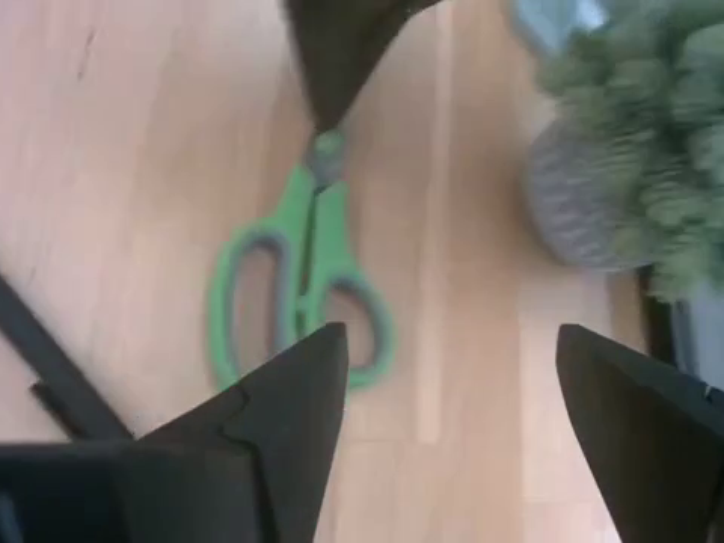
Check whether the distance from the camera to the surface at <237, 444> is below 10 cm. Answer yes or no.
yes
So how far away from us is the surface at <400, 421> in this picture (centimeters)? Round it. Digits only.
21
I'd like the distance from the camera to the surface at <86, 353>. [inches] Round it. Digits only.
7
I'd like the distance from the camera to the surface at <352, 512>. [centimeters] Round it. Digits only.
19
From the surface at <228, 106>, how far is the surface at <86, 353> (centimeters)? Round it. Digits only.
11
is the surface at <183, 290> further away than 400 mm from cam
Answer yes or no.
no
